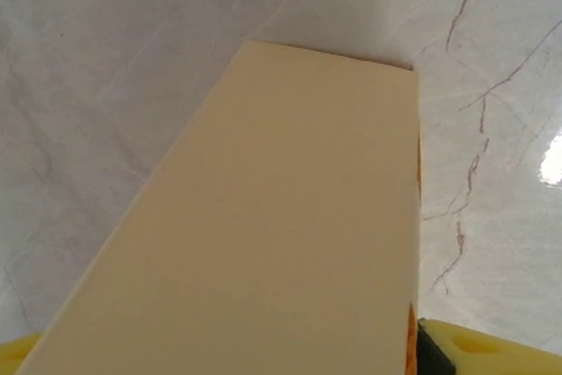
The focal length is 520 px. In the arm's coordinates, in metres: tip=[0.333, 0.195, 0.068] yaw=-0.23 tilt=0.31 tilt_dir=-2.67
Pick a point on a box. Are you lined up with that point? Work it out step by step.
Box: pixel (273, 269)
Where the gripper would land: (298, 152)
Gap right in the picture ≈ 0.005 m, ignoring height (the point only appears left of the landing spot because of the viewpoint)
Gap up in the picture ≈ 0.028 m, ignoring height (the point only appears below the landing spot because of the viewpoint)
Picture right, in the arm's axes = (cos(yaw), sin(yaw)) = (cos(-0.23), sin(-0.23)) = (0.974, -0.228)
Picture up, in the arm's axes = (-sin(yaw), cos(yaw)) = (0.228, 0.974)
Move = gap right · picture right + gap up · picture up = 0.005 · (0.974, -0.228) + 0.028 · (0.228, 0.974) = (0.011, 0.026) m
Goal = tip + move = (0.333, 0.195) + (0.011, 0.026) = (0.344, 0.221) m
Length of the move = √(0.011² + 0.026²) = 0.028 m
Lined up (within 0.02 m)? 0.028 ≥ 0.02, so no
